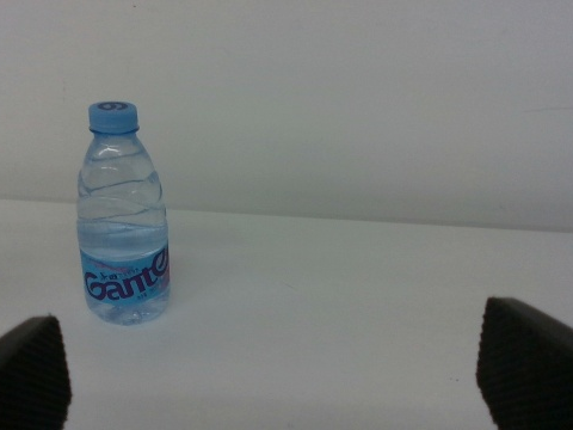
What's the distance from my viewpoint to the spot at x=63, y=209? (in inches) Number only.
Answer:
23.0
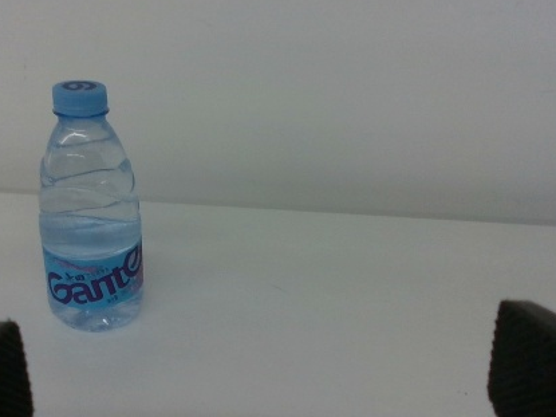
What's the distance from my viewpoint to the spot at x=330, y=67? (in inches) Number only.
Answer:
23.6
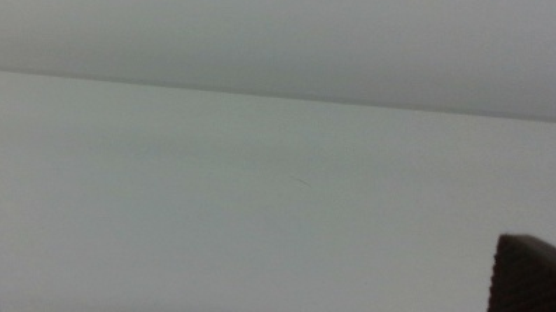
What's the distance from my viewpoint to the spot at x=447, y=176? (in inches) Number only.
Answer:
20.8
